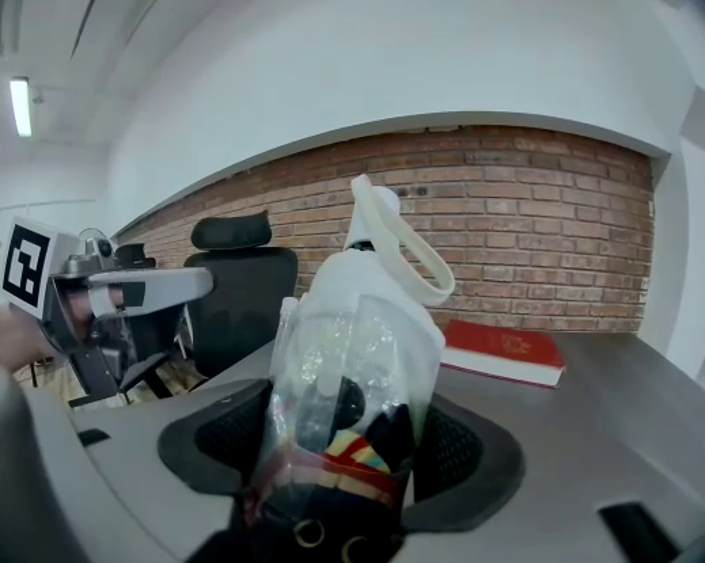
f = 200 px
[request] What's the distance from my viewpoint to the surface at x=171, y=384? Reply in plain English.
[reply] The surface at x=171, y=384 is at a depth of 130.2 cm.
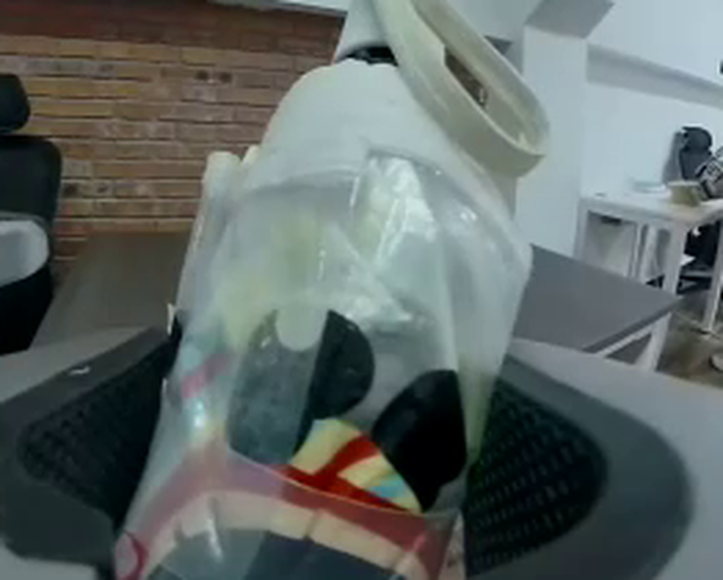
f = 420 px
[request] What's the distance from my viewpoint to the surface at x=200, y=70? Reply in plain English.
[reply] The surface at x=200, y=70 is at a depth of 105.7 cm.
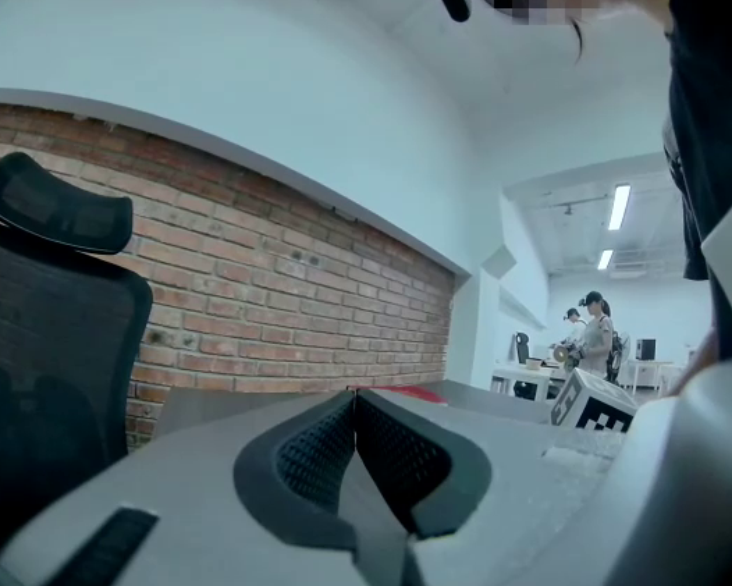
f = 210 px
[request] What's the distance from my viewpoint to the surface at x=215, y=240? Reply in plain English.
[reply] The surface at x=215, y=240 is at a depth of 55.7 cm.
